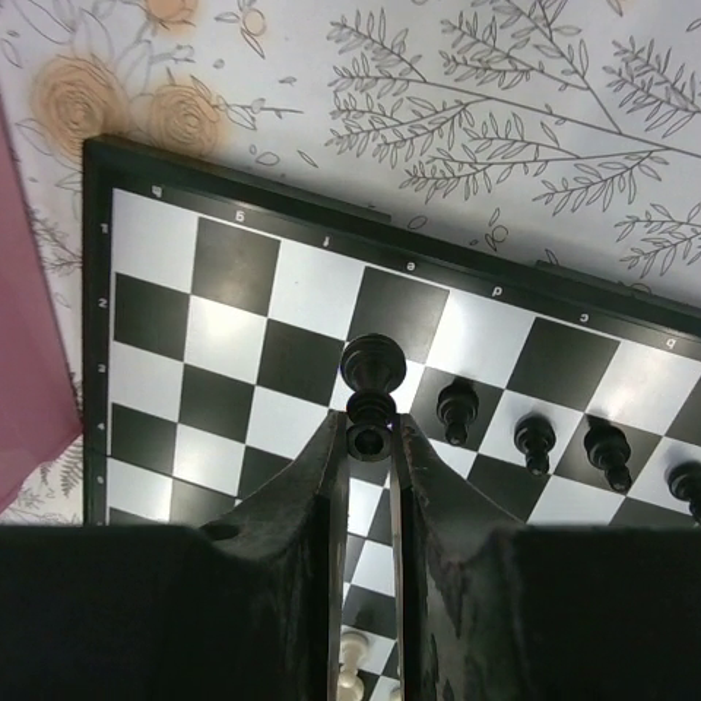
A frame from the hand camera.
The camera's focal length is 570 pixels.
The black pawn at (535, 437) measures 14 millimeters across.
The overall length of the black pawn at (535, 437) works out to 21 millimeters.
